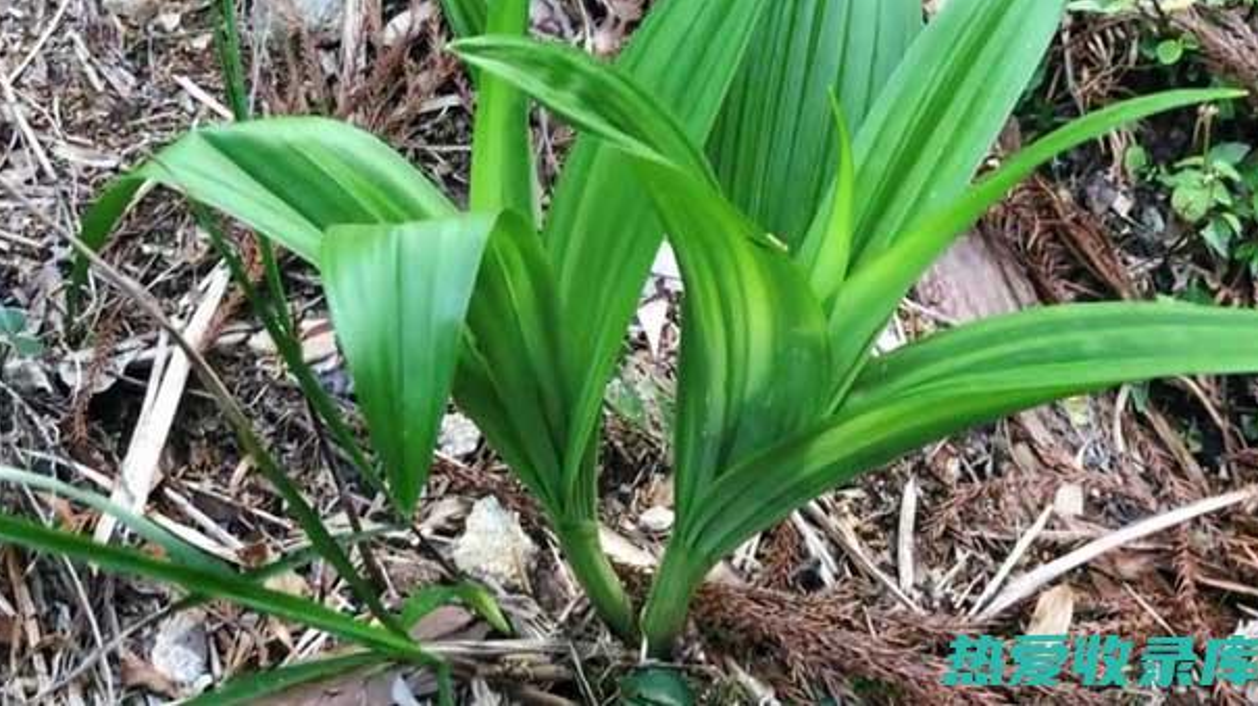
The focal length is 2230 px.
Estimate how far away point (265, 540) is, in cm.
88.1
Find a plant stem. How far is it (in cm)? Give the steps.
Pixel: (596, 575)
Edges: (567, 521), (632, 640)
Size in the image = √((632 - 567)² + (640 - 521)²) = 136 px
Real size ≈ 4.8 cm
Depth = focal length × real size / size in the image = 2230 × 4.8 / 136 = 78.7 cm
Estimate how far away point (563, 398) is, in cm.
73.4
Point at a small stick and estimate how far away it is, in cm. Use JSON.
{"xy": [1111, 544], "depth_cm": 91.8}
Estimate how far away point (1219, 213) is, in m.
1.03
